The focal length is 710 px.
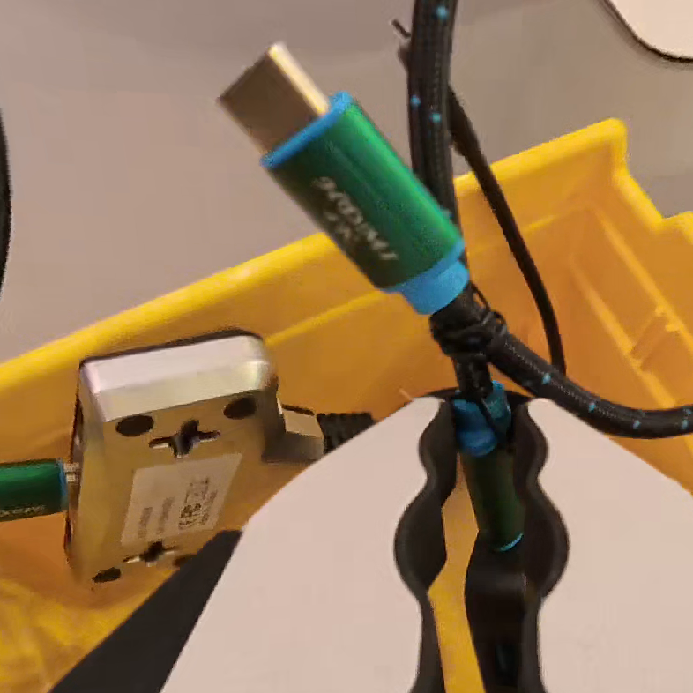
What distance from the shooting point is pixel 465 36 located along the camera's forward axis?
368mm

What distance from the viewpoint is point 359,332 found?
21.6 cm

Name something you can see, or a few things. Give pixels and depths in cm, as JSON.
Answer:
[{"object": "green HDMI plug", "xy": [494, 489], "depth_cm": 13.5}]

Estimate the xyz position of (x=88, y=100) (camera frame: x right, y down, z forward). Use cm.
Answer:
(-10.5, -10.1, 36.1)

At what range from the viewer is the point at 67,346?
0.18 metres

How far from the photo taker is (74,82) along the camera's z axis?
1.201 ft

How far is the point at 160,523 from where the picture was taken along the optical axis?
19.8cm

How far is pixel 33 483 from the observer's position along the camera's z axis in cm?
17.9

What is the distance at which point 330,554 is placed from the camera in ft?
0.29

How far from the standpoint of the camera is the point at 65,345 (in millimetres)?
178
